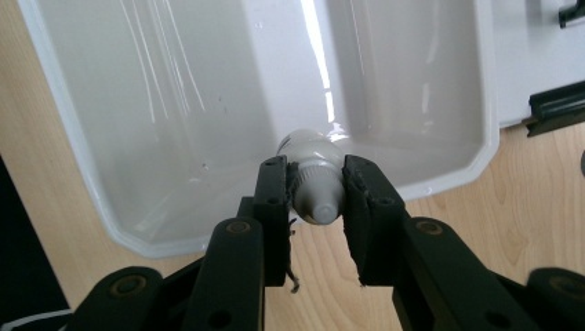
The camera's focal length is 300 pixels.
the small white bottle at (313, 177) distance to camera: 10.0 cm
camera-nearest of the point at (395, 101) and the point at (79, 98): The point at (79, 98)
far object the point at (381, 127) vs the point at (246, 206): The point at (381, 127)
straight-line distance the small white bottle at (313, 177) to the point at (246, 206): 2.6 cm
